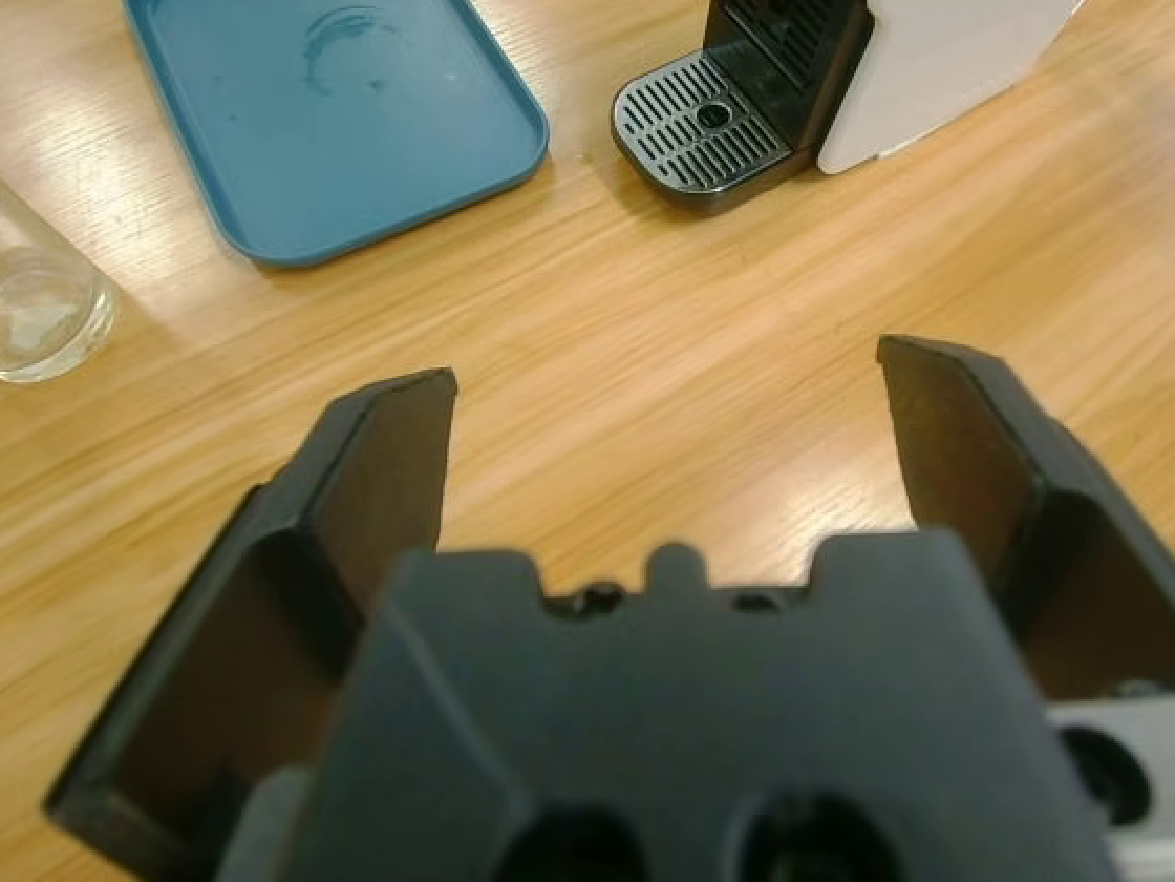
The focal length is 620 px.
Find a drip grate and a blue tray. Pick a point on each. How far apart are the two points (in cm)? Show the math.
Drip grate: pixel (701, 131), depth: about 32.8 cm
Blue tray: pixel (332, 74), depth: about 34.1 cm
Offset in the image plane: about 20.6 cm
Depth offset = 34.1 - 32.8 = 1.3 cm
Straight-line distance = sqrt(offset in the image plane^2 + depth offset^2) = sqrt(20.6^2 + 1.3^2) = 20.6 cm
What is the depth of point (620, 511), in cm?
28.0
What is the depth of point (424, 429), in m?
0.110
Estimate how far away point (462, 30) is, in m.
0.361
